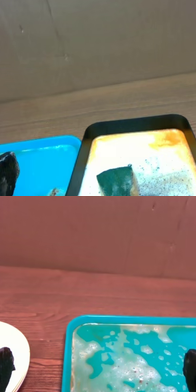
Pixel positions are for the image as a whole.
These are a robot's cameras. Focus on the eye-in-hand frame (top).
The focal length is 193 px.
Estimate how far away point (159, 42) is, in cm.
57.2
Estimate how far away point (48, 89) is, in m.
0.66
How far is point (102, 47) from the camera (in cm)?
58.5
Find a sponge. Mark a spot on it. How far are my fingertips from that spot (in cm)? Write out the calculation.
Where the fingertips would meet: at (107, 162), depth: about 9.5 cm
Sponge: at (116, 182), depth: about 26.0 cm
Ahead = object depth - fingertip depth = 26.0 - 9.5 = 16.5 cm
Right of the fingertips: about 1.1 cm
Down from the fingertips: about 8.7 cm
Straight-line distance = sqrt(ahead^2 + right^2 + down^2) = sqrt(16.5^2 + 1.1^2 + 8.7^2) = 18.7 cm
